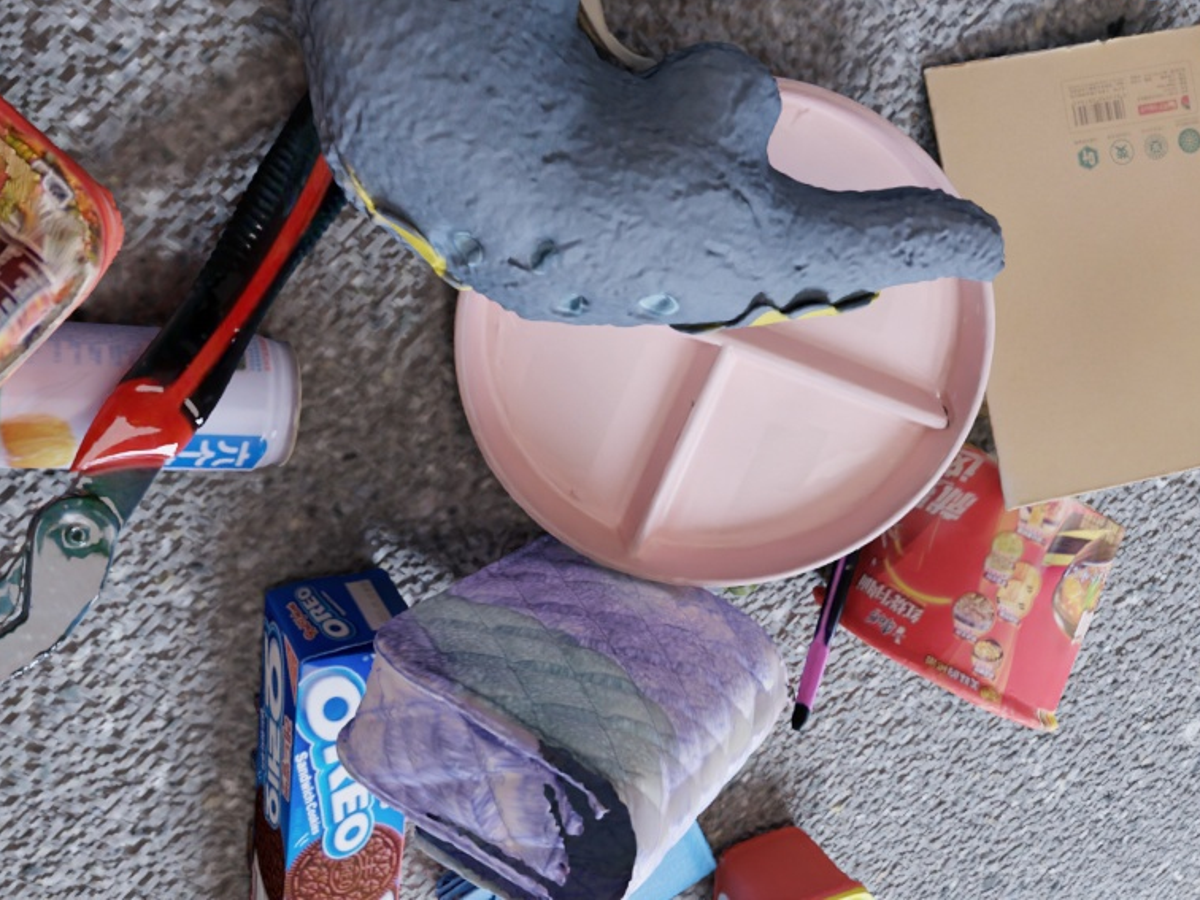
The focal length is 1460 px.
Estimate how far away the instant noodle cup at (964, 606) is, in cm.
73.5
